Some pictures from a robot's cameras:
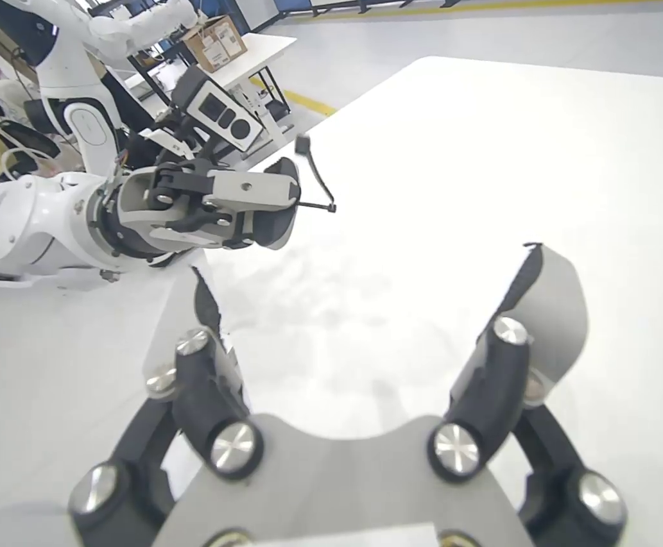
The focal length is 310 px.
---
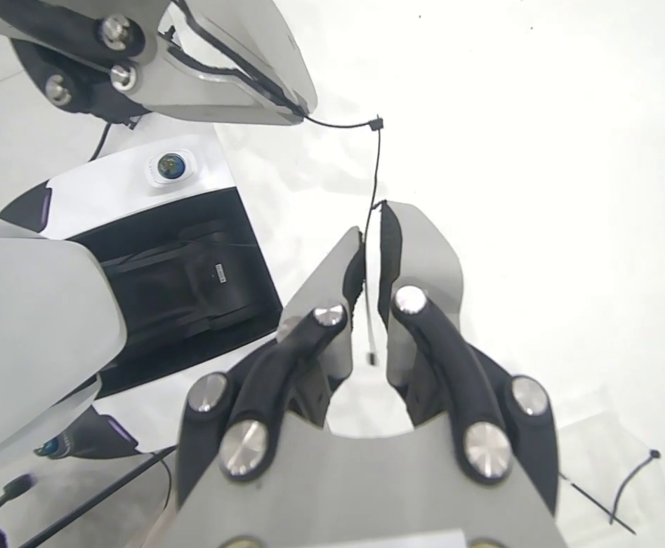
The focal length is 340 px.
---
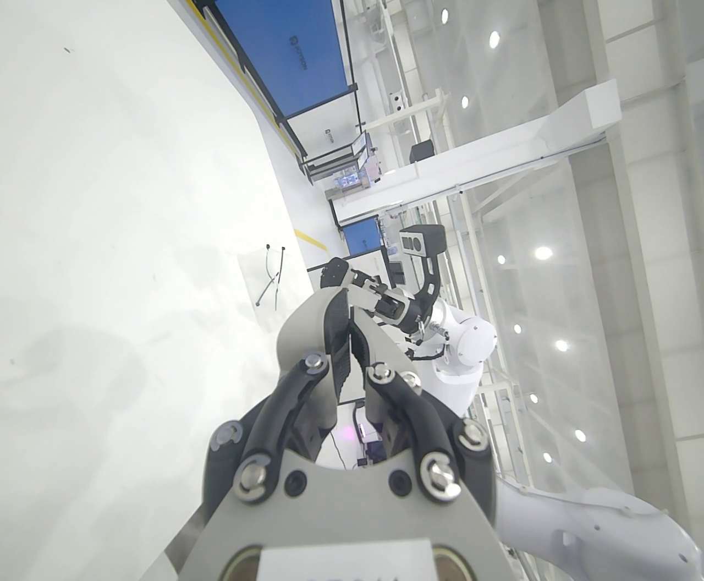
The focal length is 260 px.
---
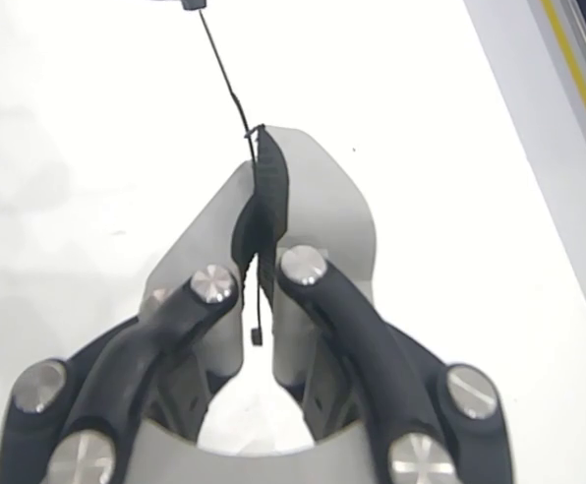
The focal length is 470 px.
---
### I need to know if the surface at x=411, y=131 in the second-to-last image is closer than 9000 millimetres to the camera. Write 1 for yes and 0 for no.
1

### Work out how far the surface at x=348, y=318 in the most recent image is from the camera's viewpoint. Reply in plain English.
Estimated at 79 millimetres.

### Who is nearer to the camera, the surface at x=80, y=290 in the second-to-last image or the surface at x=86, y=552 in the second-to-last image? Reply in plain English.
The surface at x=86, y=552 in the second-to-last image, I think.

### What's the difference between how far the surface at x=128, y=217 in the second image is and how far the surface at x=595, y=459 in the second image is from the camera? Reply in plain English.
Depth difference is 398 millimetres.

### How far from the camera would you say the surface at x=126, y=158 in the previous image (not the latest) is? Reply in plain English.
Its depth is about 213 millimetres.

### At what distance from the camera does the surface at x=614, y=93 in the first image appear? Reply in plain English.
About 311 millimetres from the camera.

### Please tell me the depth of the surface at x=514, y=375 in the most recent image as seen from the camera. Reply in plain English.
Roughly 396 millimetres.

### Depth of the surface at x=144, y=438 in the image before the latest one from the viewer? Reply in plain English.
Roughly 165 millimetres.

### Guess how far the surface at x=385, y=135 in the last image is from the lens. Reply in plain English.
Roughly 345 millimetres.

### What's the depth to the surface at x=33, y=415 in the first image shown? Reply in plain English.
1548 millimetres or so.

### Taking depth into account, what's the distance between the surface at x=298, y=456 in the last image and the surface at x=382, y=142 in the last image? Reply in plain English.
That's roughly 305 millimetres.

